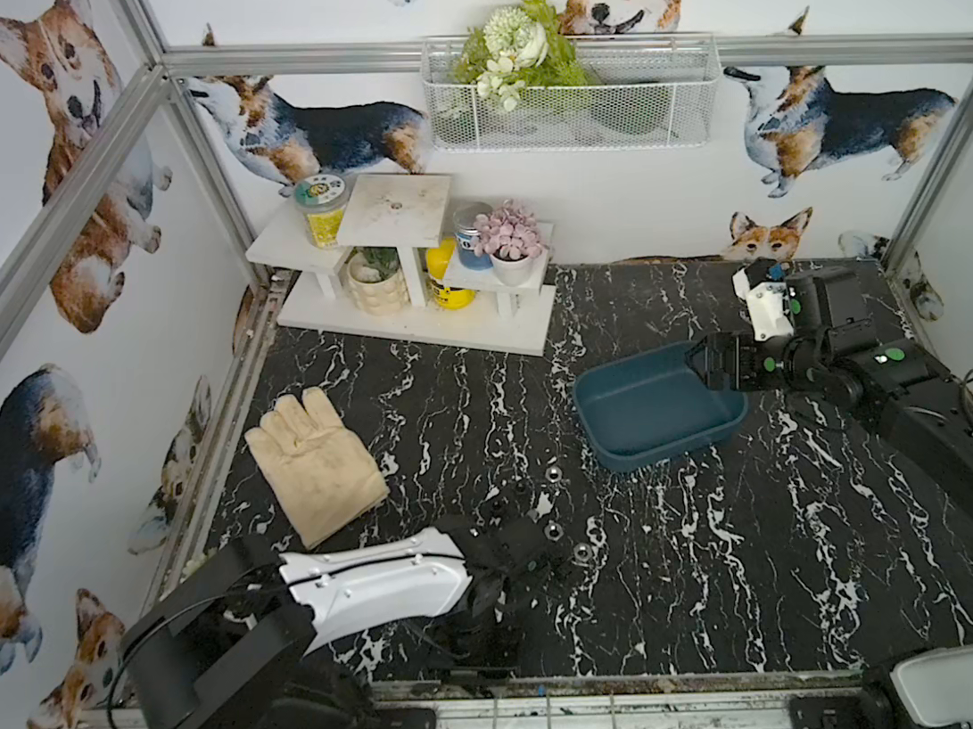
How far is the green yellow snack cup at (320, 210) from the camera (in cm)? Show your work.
Edges: (320, 172), (320, 249)
Real span ≈ 11.8 cm
Apparent span = 249 - 172 = 77 px
Focal length ≈ 670 px
Distance = focal length × real span / apparent span = 670 × 11.8 / 77 = 102.7 cm
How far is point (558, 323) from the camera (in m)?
1.16
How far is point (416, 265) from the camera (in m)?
1.10
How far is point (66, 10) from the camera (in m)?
0.78
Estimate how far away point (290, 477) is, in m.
0.96
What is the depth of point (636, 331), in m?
1.15
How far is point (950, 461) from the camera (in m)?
0.52
